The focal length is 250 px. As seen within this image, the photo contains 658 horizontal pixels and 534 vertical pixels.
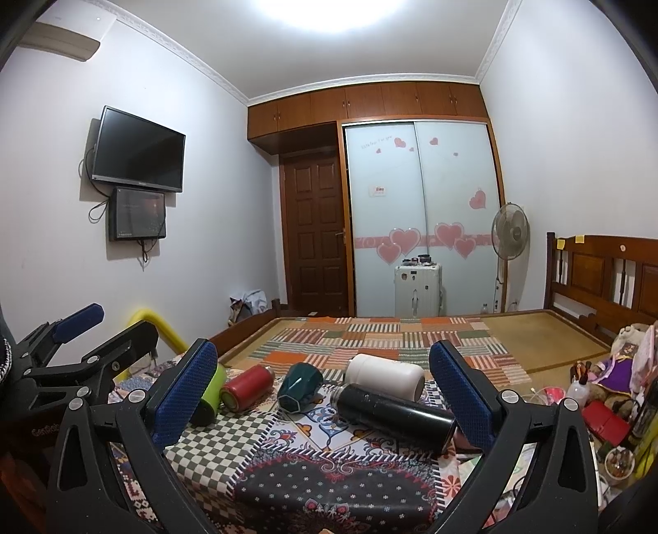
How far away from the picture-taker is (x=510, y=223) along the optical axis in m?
1.472

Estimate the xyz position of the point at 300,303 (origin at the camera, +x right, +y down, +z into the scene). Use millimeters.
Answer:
(-275, 389, 3225)

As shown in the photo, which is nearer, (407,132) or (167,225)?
(167,225)

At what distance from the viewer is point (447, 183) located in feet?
6.665

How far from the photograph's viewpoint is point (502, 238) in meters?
1.491

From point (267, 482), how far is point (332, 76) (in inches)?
113.32

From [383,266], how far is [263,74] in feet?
7.316

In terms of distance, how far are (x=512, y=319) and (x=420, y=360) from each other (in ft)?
2.575

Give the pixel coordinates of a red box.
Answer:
(605,419)

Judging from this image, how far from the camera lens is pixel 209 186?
1.907 metres

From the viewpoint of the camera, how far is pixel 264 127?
2389 millimetres

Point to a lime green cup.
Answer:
(211, 390)

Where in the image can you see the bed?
(535,333)

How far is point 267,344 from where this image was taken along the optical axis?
123.1cm

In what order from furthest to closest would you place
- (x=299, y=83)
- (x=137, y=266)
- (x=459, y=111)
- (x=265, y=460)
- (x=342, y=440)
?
(x=299, y=83), (x=459, y=111), (x=137, y=266), (x=342, y=440), (x=265, y=460)

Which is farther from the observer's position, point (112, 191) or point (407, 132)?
point (407, 132)

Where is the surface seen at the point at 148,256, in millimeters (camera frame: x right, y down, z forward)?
(-1068, -98, 1305)

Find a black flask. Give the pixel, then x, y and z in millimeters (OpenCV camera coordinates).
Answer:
(395, 413), at (105, 200, 312)

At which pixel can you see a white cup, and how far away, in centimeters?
(387, 376), 39.5 centimeters

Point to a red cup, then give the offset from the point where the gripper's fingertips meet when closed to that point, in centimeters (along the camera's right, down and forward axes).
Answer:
(246, 386), offset (-14.1, 17.5, 29.5)

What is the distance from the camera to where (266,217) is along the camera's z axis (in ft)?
9.729

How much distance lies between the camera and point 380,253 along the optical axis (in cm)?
230.7

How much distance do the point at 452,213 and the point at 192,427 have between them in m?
2.368
